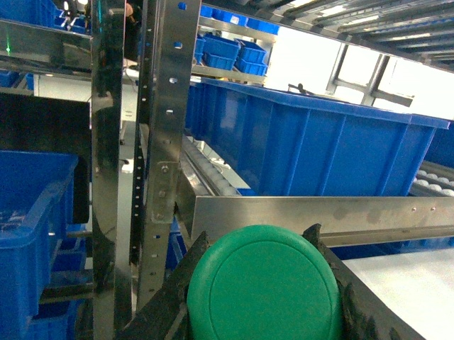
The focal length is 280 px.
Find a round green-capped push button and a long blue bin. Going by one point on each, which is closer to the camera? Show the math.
Round green-capped push button: at (262, 285), depth: about 6.7 cm
Long blue bin: at (291, 144), depth: about 40.4 cm
Depths: 6.7 < 40.4
Closer to the camera: round green-capped push button
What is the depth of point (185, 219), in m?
0.439
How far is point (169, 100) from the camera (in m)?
0.414
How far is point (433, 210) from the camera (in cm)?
55.2
